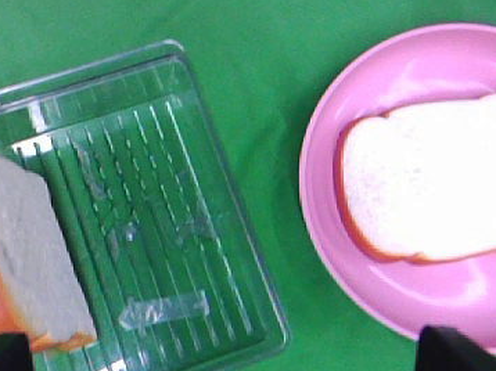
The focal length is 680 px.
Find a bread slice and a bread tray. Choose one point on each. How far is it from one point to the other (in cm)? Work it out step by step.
Bread slice: at (444, 180), depth ≈ 42.3 cm
Bread tray: at (115, 130), depth ≈ 44.3 cm
Offset across the image ≈ 20.8 cm
Depth offset = 44.3 − 42.3 = 2.0 cm
Distance = √(offset across the image² + depth offset²) = √(20.8² + 2.0²) = 20.9 cm
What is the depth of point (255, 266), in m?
0.427
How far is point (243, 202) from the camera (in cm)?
43.6
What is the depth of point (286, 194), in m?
0.440
